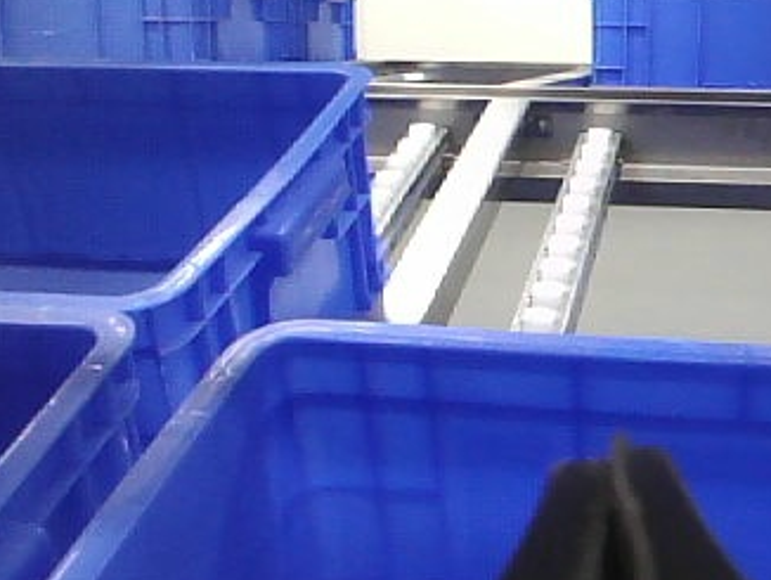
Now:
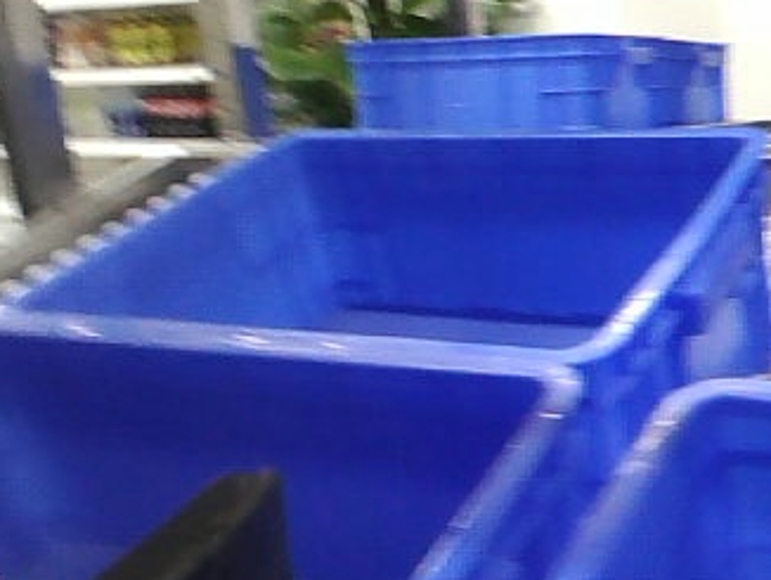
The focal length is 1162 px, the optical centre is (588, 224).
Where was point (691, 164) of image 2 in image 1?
[289, 100]
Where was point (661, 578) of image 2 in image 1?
[212, 529]
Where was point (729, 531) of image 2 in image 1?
[297, 474]
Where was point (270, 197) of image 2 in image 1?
out of view
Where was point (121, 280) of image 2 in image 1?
out of view
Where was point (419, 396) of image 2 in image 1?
out of view
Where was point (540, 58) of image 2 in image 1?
out of view
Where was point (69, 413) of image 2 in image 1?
out of view
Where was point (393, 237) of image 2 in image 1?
out of view
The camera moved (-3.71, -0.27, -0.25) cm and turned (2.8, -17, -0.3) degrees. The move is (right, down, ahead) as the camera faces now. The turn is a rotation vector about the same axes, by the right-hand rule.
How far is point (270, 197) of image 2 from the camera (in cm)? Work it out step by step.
Same point in image 1: out of view, so can't triangulate
Depth by eye ≈ 95.5 cm
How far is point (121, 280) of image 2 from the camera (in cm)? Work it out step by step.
Same point in image 1: out of view, so can't triangulate
Depth by eye ≈ 81.8 cm
